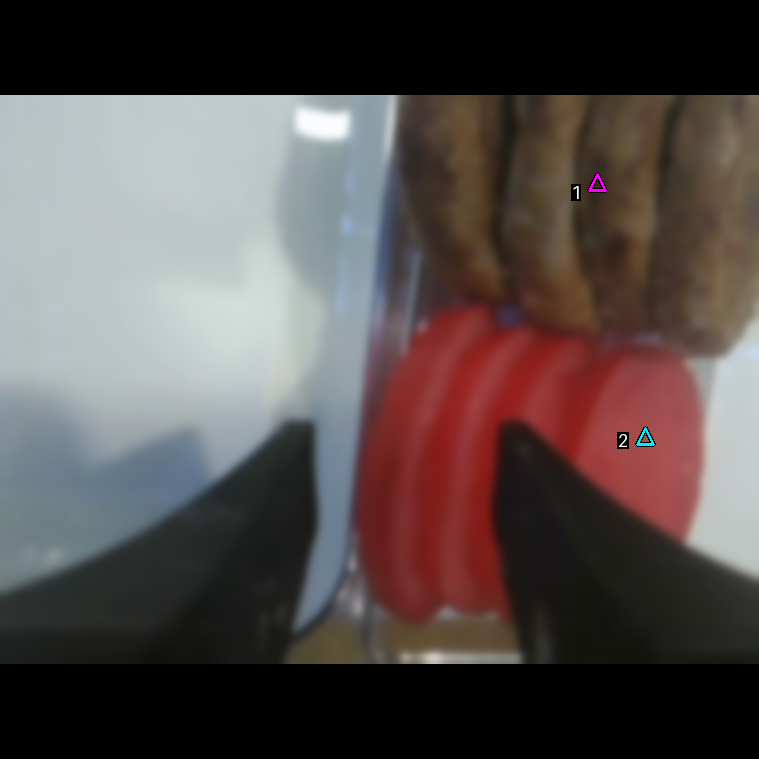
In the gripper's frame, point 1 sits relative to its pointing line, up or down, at 5 cm up.
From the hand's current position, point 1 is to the right.
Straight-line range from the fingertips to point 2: 10 cm.
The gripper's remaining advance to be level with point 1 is 3 cm.
